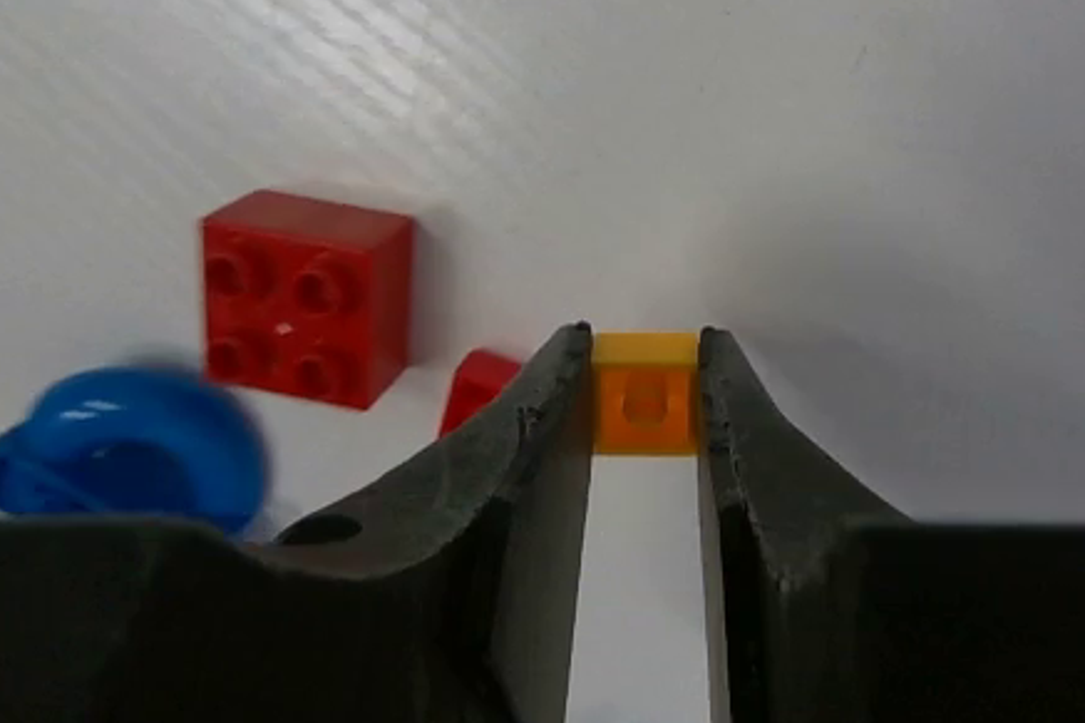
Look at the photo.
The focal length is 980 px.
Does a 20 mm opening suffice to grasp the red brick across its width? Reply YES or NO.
NO.
